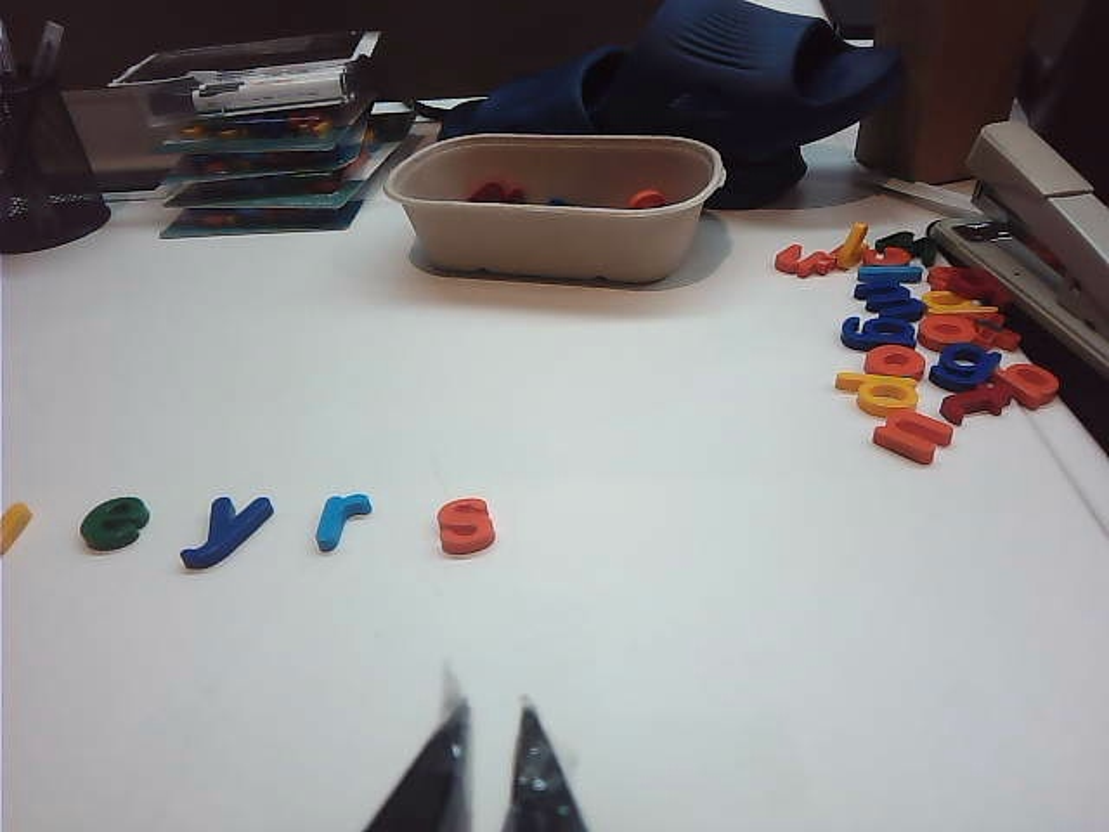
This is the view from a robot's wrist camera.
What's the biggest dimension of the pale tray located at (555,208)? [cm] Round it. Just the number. 16
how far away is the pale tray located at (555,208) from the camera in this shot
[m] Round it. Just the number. 0.41
